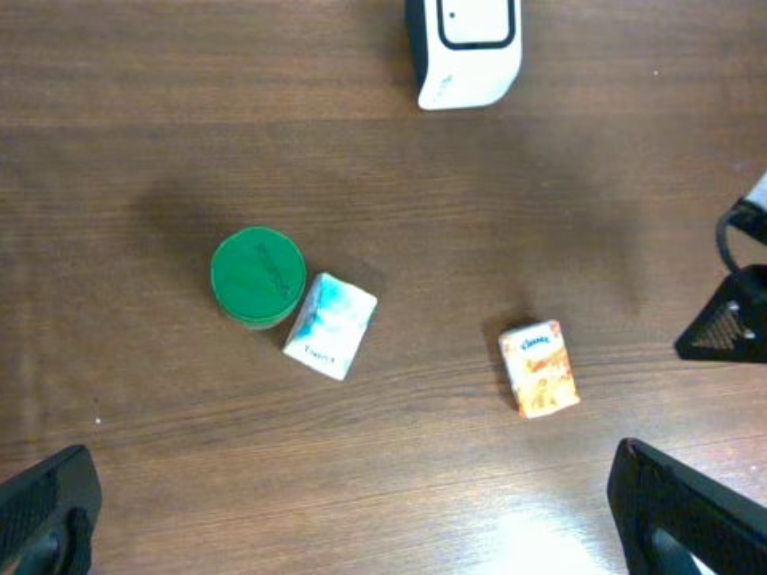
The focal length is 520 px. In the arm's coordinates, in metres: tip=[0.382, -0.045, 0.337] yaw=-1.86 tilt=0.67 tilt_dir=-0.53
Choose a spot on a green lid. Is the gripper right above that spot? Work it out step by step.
Green lid: pixel (258, 270)
Where the gripper would land: (276, 406)
Error right in the image: about -0.019 m
Error up in the image: about 0.096 m
Image right, in the arm's axes = (cos(yaw), sin(yaw)) = (cos(-1.86), sin(-1.86)) = (-0.285, -0.958)
Image up, in the arm's axes = (-sin(yaw), cos(yaw)) = (0.958, -0.285)
Move = error right * image right + error up * image up = -0.019 * (-0.285, -0.958) + 0.096 * (0.958, -0.285) = (0.097, -0.009) m
Target = tip + move = (0.382, -0.045) + (0.097, -0.009) = (0.479, -0.054) m
Length of the move = sqrt(0.097^2 + (-0.009)^2) = 0.097 m
Lined up (within 0.02 m)? 0.097 >= 0.02, so no
